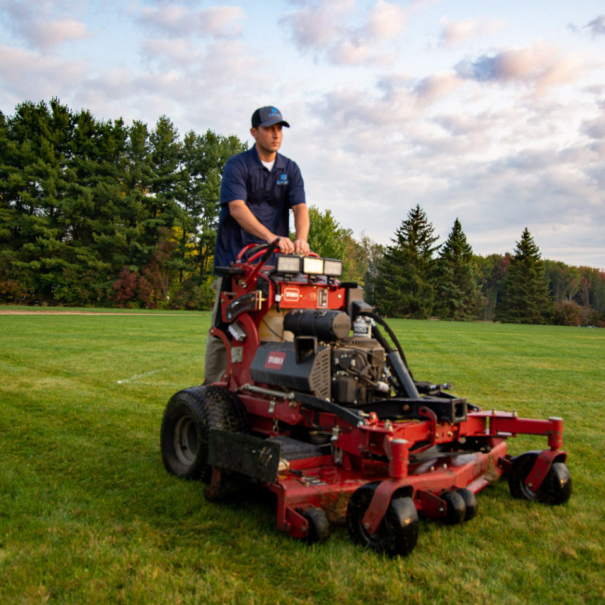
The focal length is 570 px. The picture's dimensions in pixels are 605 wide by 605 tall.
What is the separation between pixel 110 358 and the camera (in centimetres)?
1175

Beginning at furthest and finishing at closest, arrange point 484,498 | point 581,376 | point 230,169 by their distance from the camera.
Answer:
1. point 581,376
2. point 230,169
3. point 484,498

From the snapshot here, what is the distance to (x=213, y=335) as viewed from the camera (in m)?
4.93

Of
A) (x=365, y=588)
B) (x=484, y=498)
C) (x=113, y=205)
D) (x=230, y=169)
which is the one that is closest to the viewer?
(x=365, y=588)

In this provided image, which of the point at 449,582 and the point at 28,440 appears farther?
the point at 28,440

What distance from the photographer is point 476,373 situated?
10.7 m

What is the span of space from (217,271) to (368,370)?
62.2 inches

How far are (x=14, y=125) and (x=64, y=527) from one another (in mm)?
52001

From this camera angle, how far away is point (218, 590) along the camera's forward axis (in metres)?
2.62

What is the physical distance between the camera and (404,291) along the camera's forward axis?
5784 centimetres

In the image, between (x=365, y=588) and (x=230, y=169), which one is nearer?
(x=365, y=588)

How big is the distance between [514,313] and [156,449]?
59067 millimetres

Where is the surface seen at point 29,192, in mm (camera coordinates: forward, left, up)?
(46906, 22460, 9041)

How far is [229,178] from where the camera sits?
4680 mm

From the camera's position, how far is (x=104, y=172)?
49188 millimetres

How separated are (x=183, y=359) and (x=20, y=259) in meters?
40.1

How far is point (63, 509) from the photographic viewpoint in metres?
3.61

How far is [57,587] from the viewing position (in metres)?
2.64

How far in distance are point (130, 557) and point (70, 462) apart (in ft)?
6.60

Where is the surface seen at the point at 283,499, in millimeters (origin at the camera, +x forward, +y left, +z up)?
(3207, 108, -1107)

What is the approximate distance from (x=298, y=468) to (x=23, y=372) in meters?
7.33

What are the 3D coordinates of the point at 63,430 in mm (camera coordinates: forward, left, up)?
(5738, 2399, -1283)

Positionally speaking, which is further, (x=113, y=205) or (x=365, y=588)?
(x=113, y=205)
